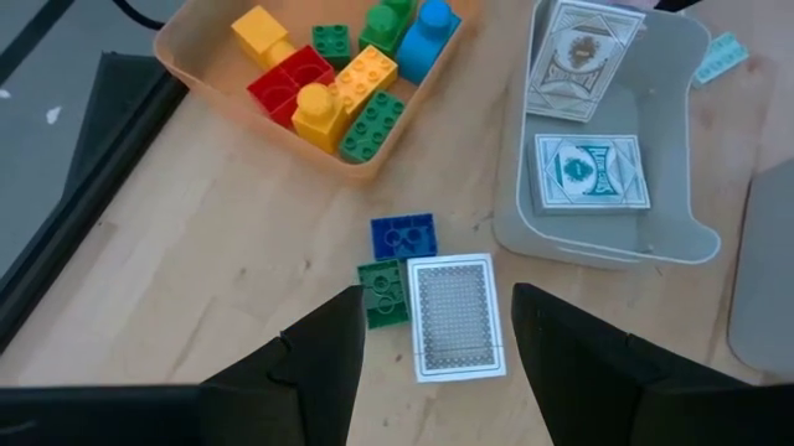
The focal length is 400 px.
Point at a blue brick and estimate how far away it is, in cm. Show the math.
Position in the image: (403, 236)
Opposite edges: (371, 240), (435, 233)
Apparent span = sqrt((435 - 371)**2 + (240 - 233)**2) = 64 px
True span ~ 5.0 cm
Depth = focal length * true span / apparent span = 400 * 5.0 / 64 = 31.2 cm
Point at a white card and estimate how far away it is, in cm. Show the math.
Position in the image: (458, 314)
Opposite edges: (448, 255), (461, 380)
Apparent span = sqrt((461 - 448)**2 + (380 - 255)**2) = 126 px
True span ~ 9.1 cm
Depth = focal length * true span / apparent span = 400 * 9.1 / 126 = 28.9 cm
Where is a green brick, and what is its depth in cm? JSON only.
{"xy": [382, 295], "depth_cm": 29.5}
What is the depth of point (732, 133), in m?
0.371
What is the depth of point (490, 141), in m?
0.356
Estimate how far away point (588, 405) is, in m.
0.071
